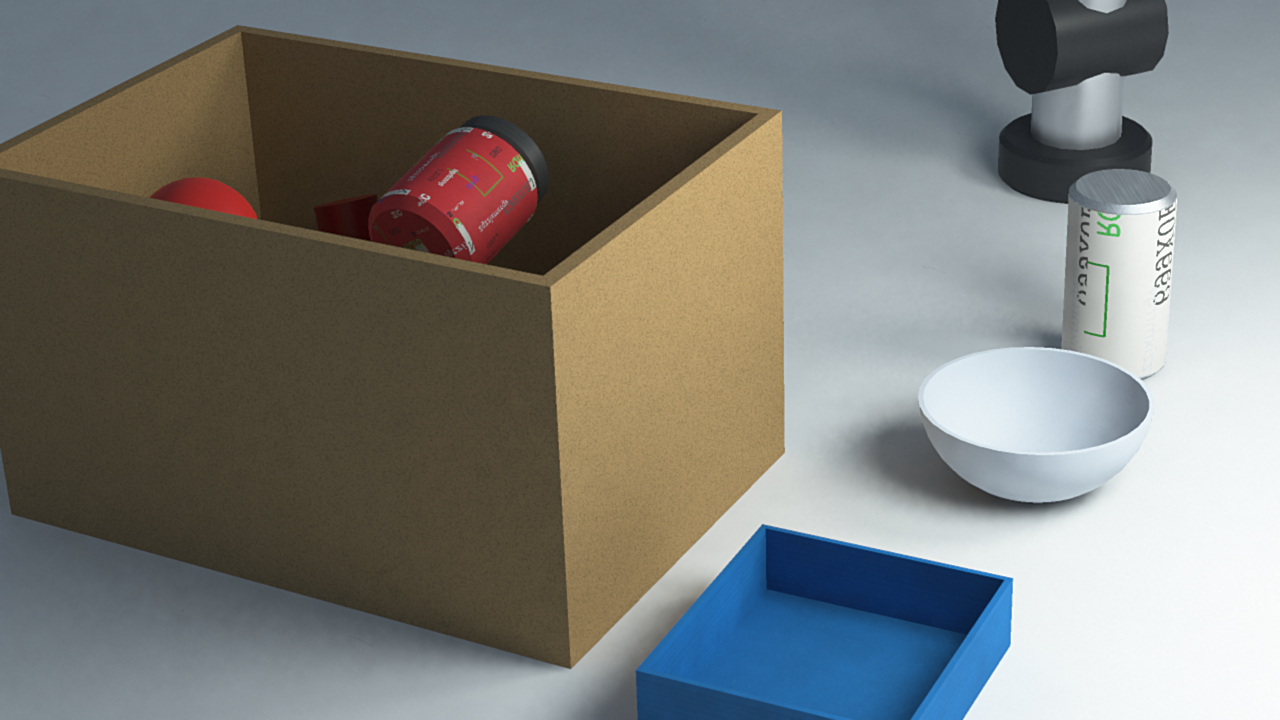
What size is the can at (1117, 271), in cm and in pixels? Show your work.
Real size ≈ 12.0 cm
Edges: (1111, 361), (1124, 169)
Size in the image = sqrt((1124 - 1111)^2 + (361 - 169)^2) = 192 px
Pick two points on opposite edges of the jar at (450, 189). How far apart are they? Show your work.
Real size ≈ 6.7 cm
Edges: (420, 159), (505, 244)
Size in the image = sqrt((505 - 420)^2 + (244 - 159)^2) = 120 px
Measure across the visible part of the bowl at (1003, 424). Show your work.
Real size ≈ 12.8 cm
Edges: (923, 424), (1150, 424)
Size in the image = 1150 - 923 = 227 px
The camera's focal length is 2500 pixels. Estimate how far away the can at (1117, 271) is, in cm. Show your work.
Distance from the camera = focal length * real size / size in the image = 2500 * 12.0 / 192 = 156.2 cm
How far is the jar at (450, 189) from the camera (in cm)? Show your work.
Distance from the camera = focal length * real size / size in the image = 2500 * 6.7 / 120 = 139.6 cm
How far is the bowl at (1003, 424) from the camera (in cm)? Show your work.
Distance from the camera = focal length * real size / size in the image = 2500 * 12.8 / 227 = 141.0 cm
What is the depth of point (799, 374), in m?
1.599
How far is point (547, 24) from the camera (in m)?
2.235
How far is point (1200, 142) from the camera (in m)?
1.931
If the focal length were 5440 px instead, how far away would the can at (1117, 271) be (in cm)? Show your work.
Distance from the camera = focal length * real size / size in the image = 5440 * 12.0 / 192 = 340.0 cm
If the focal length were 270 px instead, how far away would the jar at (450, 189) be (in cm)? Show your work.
Distance from the camera = focal length * real size / size in the image = 270 * 6.7 / 120 = 15.1 cm
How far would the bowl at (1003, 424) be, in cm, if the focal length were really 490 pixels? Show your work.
Distance from the camera = focal length * real size / size in the image = 490 * 12.8 / 227 = 27.6 cm
